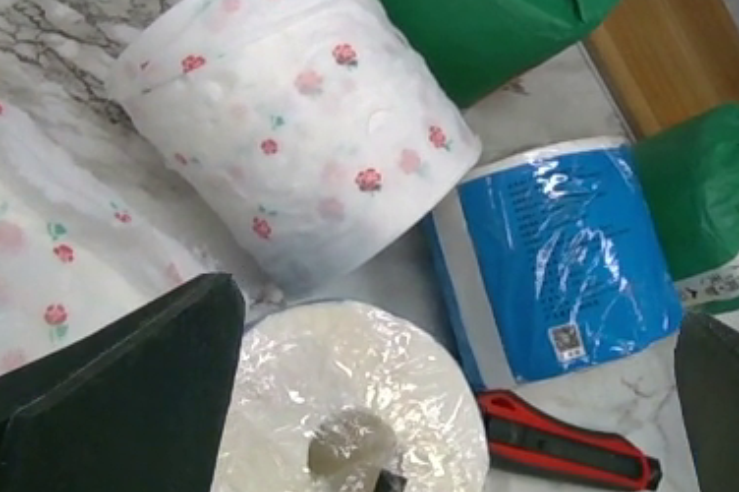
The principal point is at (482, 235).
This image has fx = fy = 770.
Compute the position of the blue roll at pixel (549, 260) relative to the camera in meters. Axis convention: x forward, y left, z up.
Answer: (0.342, -0.030, -0.011)
